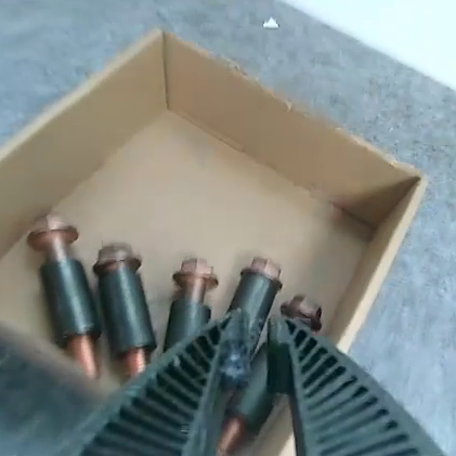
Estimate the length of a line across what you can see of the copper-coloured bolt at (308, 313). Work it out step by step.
Physical span ≈ 1.7 cm
Edge pixels: (287, 301), (320, 320)
Span in the image = √((320 − 287)² + (320 − 301)²) = 38 px
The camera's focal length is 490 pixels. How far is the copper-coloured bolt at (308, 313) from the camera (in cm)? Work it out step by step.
Distance from the camera = focal length × physical span / span in the image = 490 × 1.7 / 38 = 21.9 cm
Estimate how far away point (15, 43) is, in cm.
28.3
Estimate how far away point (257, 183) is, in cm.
26.8
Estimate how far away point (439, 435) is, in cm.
22.2
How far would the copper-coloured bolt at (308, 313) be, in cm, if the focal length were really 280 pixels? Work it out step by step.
Distance from the camera = focal length × physical span / span in the image = 280 × 1.7 / 38 = 12.5 cm
